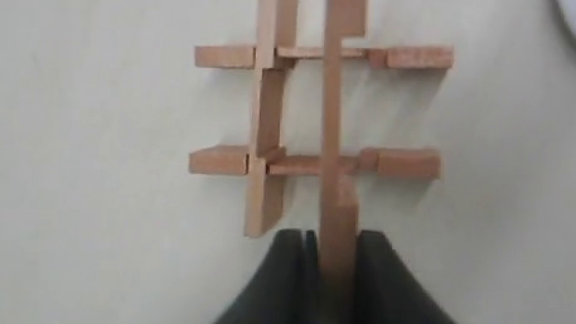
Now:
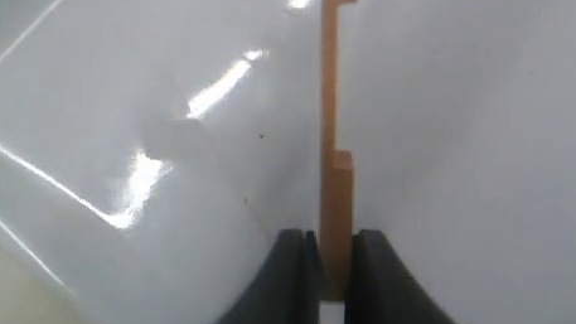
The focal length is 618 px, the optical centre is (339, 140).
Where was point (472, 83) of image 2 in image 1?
out of view
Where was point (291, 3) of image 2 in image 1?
out of view
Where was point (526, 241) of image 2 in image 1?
out of view
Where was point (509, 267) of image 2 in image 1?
out of view
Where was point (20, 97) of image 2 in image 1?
out of view
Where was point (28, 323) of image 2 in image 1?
out of view
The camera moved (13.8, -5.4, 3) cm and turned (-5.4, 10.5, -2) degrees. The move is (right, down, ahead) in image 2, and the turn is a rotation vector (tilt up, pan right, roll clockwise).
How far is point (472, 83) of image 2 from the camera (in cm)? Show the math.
Same point in image 1: out of view, so can't triangulate
Depth ≈ 16.6 cm
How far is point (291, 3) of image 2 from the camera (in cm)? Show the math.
Same point in image 1: out of view, so can't triangulate
Depth ≈ 16.1 cm
